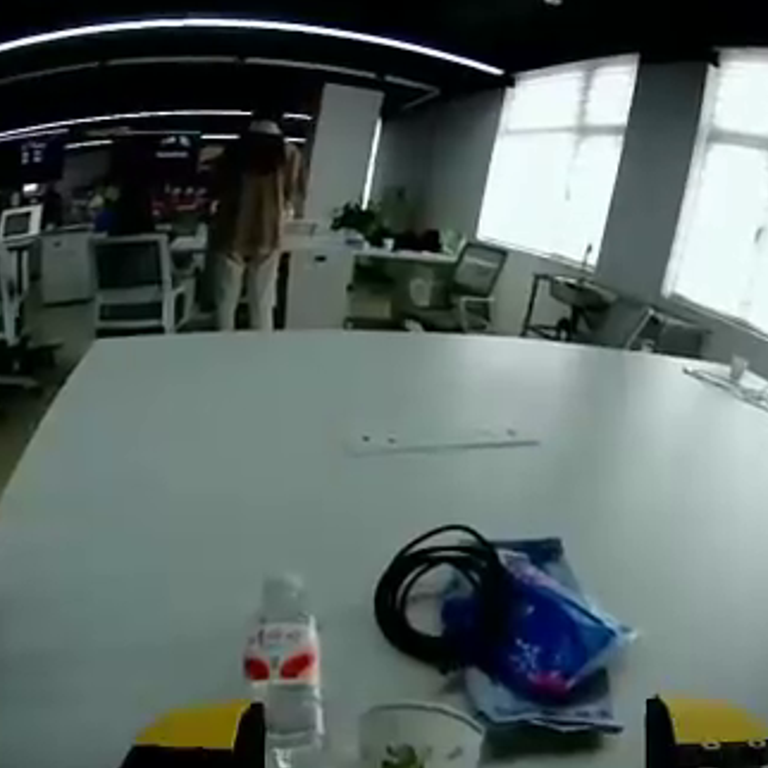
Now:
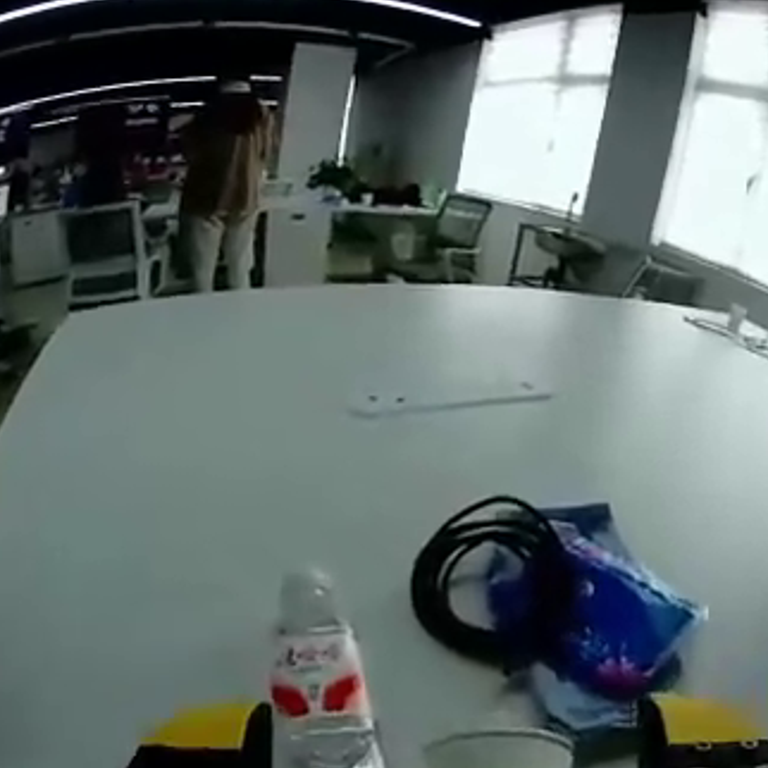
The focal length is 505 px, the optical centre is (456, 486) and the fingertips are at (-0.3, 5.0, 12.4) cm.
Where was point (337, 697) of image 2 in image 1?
[293, 668]
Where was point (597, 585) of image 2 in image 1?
[536, 606]
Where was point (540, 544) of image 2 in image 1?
[487, 569]
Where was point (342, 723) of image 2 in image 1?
[293, 688]
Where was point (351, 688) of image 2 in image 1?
[306, 663]
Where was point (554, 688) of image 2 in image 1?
[486, 689]
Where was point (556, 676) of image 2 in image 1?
[490, 680]
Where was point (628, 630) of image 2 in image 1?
[561, 646]
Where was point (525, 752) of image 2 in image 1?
[433, 723]
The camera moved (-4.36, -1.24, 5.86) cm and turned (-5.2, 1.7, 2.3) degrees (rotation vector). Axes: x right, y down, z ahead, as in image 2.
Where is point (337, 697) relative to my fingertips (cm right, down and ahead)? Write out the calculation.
In image 1: (293, 668)
Lens distortion: noticeable, but triangulation still works here
With the camera's turn undone = (293, 668) rotated by (5.2, -1.7, -2.3) degrees = (288, 626)
Shift in y = 626 - 697 = -71 px
Pixels from centre = 626 - 486 = 140 px
Depth = (focal length * move down - pixels from centre * move ahead) / shift = (505 * (-1.24) - 140 * 5.86) / (-71) = (-626.2 - 820.4) / (-71) = -1446.6 / (-71) = 20.4 cm
Right of the camera: about -5.2 cm
Down from the camera: about 9.3 cm
Offset = (right, down, depth) - fingertips = (-5.2, 9.3, 20.4) - (-0.3, 5.0, 12.4) = (-4.9, 4.3, 8.0) cm
If I closed now, would that point be between the fingertips? no
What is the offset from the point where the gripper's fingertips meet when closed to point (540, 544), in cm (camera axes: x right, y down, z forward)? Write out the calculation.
In image 1: (487, 569)
Lens distortion: small
With the camera's turn undone = (487, 569) rotated by (5.2, -1.7, -2.3) degrees = (474, 521)
Shift in x = 474 - 540 = -66 px
Pixels from centre = 474 - 456 = 18 px
Depth = (focal length * move right - pixels from centre * move ahead) / shift = (505 * (-4.36) - 18 * 5.86) / (-66) = (-2201.8 - 105.48) / (-66) = -2307.28 / (-66) = 35.0 cm
Right of the camera: about 5.9 cm
Down from the camera: about 4.1 cm
Offset = (right, down, depth) - fingertips = (5.9, 4.1, 35.0) - (-0.3, 5.0, 12.4) = (6.2, -0.9, 22.6) cm
If I closed now, would that point be between the fingertips? no
